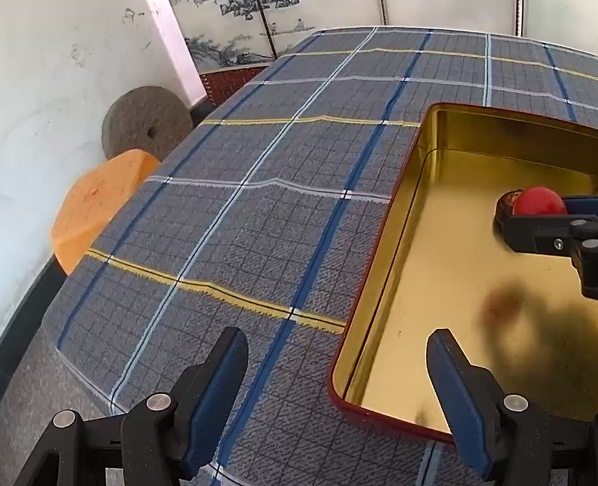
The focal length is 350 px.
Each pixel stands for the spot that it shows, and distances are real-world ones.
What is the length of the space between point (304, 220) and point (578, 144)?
0.234 meters

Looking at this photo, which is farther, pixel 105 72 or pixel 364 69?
pixel 105 72

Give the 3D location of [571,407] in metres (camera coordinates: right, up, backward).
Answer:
(0.143, -0.090, -0.125)

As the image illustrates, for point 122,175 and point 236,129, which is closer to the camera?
point 236,129

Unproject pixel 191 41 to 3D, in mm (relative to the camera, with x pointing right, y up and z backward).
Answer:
(-543, 959, -1399)

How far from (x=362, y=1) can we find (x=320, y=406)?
1.219m

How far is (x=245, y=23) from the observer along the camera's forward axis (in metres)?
1.217

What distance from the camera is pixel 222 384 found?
92mm

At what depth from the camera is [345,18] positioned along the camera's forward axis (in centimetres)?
103.9

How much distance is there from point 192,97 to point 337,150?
162.6 centimetres

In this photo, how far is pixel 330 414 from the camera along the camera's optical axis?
6.59 inches

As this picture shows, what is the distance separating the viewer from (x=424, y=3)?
808 millimetres

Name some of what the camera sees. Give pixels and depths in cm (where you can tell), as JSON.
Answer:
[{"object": "plaid cloth", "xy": [277, 177], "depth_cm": 30.2}, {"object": "gold tin tray", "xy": [390, 266]}, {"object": "orange stool", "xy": [100, 205], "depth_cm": 69.7}, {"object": "round red fruit", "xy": [538, 202], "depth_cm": 13.8}, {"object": "round millstone", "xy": [146, 129], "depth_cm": 138.4}]

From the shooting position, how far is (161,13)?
129.4 centimetres

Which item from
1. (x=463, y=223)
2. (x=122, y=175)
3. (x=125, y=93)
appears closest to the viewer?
(x=463, y=223)

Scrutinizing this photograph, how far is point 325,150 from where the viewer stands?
0.317m

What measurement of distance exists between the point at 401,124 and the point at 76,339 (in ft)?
1.202

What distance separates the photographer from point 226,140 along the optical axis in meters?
0.381
